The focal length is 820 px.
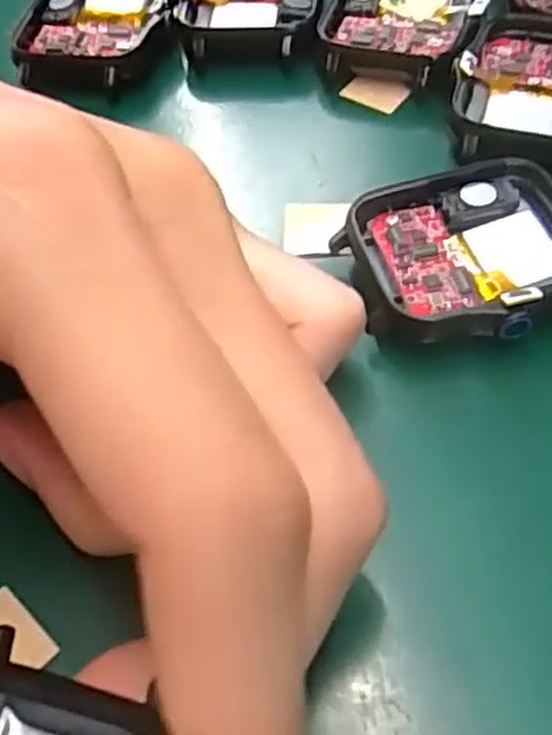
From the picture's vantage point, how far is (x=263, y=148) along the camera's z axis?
20.5 cm

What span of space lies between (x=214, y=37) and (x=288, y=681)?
16.6cm

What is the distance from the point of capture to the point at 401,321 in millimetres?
148

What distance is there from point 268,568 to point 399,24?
164 mm

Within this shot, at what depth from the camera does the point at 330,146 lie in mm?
202

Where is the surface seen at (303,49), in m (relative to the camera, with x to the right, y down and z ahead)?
(0.007, -0.080, 0.204)

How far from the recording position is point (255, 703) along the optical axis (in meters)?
0.09

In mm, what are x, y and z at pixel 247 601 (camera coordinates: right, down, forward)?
(-3, 24, 84)

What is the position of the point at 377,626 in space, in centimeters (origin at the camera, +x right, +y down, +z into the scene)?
(1.9, 4.9, 15.6)

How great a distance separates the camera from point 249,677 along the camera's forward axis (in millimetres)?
86

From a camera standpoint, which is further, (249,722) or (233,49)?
(233,49)

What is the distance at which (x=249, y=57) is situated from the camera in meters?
0.21

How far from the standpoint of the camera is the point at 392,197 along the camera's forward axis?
0.547 ft

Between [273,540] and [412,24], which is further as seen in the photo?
[412,24]

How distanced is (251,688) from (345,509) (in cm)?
2.6

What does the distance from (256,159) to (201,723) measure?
0.492 ft

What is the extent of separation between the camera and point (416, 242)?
0.16m

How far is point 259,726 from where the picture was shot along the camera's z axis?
0.284ft

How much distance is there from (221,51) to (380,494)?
0.14 m

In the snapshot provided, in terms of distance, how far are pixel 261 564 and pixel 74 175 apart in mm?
47
